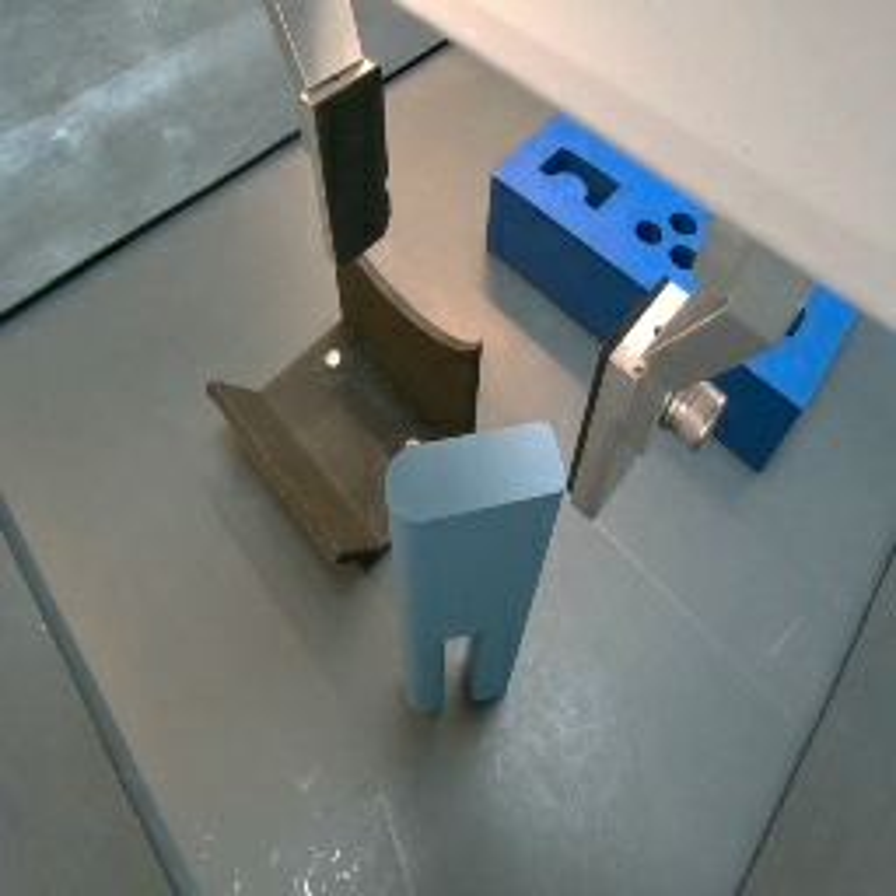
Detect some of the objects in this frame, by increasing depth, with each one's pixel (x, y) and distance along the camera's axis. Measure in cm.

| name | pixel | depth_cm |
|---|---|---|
| light blue block | [470, 519] | 16.0 |
| dark brown metal bracket | [323, 435] | 34.0 |
| blue block with holes | [593, 229] | 36.2 |

